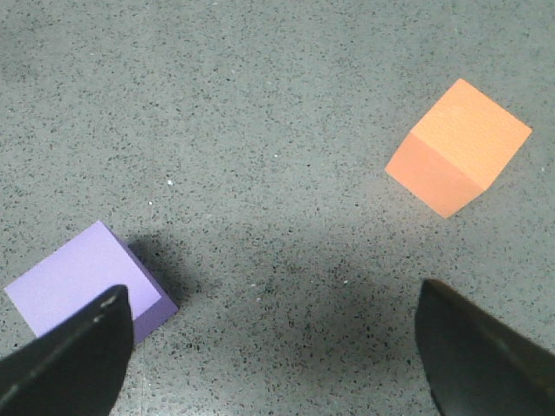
viewer distance to the spot at (19, 197)	312 millimeters.
the spot at (212, 155) distance to camera	333 millimeters.
the spot at (212, 33) vs the spot at (183, 371) farther	The spot at (212, 33).
nearer the camera, the spot at (335, 125) or the spot at (441, 337)	The spot at (441, 337).
the spot at (396, 176) depth	334 millimeters.
the spot at (183, 371) ↔ the spot at (212, 33) distance	273 millimeters.
the spot at (19, 197) to the spot at (441, 337) straight line	309 millimeters.
